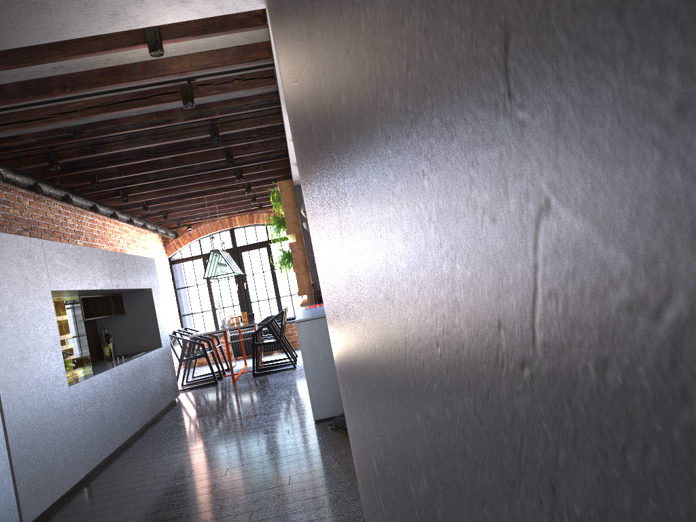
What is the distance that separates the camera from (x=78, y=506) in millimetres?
3814

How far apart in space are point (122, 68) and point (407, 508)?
3.97m

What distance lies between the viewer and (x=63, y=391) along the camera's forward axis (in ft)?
14.1

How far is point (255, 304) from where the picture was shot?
47836 millimetres

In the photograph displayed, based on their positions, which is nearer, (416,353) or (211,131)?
(416,353)

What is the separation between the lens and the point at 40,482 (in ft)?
12.3

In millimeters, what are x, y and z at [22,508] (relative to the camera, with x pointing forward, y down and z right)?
(3478, 1403, -1880)

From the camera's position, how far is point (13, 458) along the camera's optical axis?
11.5 ft

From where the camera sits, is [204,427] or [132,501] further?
[204,427]

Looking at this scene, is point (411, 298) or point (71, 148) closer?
point (411, 298)

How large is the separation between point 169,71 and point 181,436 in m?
3.12

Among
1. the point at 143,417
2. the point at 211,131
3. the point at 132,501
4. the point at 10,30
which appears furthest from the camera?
the point at 143,417

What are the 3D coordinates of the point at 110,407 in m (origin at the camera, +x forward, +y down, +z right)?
(5.16, 1.22, -2.03)

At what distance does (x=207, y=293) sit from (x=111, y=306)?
1626 inches

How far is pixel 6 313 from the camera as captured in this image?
372 cm

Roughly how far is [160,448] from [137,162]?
9.97 ft

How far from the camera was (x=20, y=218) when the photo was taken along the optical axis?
5.73 metres

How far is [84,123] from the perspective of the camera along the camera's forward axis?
4874mm

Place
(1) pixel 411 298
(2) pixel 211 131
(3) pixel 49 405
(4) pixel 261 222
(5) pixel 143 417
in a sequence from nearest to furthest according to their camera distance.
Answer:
1. (1) pixel 411 298
2. (3) pixel 49 405
3. (2) pixel 211 131
4. (5) pixel 143 417
5. (4) pixel 261 222

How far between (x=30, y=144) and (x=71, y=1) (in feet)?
9.14

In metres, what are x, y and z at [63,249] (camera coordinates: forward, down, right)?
(4.80, -0.13, -2.27)

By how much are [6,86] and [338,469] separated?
3.17 m

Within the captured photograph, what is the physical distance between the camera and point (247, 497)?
3378 millimetres
